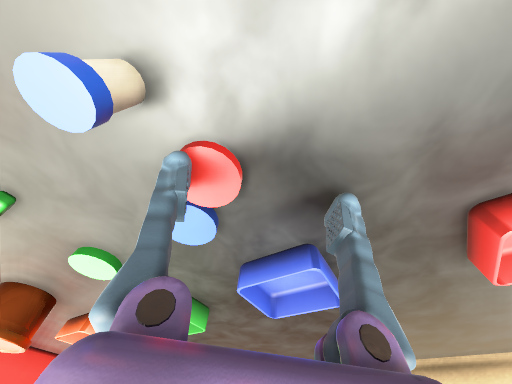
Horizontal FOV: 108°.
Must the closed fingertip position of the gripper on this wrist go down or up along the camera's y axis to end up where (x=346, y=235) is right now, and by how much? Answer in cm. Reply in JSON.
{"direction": "down", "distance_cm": 2.6}

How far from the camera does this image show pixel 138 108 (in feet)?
0.389

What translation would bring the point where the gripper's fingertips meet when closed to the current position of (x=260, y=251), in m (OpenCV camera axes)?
(-0.001, 0.065, 0.062)

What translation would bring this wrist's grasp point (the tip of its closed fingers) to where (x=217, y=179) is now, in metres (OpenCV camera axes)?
(-0.033, -0.007, -0.001)

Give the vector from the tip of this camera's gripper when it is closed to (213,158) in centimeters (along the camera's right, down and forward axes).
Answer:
(-3.4, -2.0, -1.0)

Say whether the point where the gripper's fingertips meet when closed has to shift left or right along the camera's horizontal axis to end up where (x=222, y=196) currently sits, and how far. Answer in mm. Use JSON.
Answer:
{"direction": "left", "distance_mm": 31}

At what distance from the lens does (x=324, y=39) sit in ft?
0.309

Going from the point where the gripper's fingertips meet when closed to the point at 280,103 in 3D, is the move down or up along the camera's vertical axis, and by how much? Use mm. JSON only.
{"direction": "up", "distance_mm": 51}

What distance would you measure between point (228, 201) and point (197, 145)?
0.048m

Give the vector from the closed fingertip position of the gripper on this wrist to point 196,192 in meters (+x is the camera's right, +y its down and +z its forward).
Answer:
(-0.051, 0.003, 0.007)

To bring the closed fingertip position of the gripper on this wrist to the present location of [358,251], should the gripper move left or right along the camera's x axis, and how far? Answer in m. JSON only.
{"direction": "right", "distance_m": 0.045}

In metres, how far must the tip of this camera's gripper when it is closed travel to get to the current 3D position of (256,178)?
0.013

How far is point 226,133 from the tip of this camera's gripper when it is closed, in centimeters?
4.6

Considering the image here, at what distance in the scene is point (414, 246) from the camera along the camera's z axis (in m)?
0.181

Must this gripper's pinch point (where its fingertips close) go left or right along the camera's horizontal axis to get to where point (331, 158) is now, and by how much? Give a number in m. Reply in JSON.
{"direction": "right", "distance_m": 0.048}

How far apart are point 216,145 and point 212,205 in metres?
0.049

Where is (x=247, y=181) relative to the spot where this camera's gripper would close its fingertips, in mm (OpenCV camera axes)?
(-12, -6, 11)

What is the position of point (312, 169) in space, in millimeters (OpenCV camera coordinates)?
(41, -16, 138)

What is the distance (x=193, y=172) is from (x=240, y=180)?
34mm

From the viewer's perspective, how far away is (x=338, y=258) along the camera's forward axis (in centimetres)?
10.4
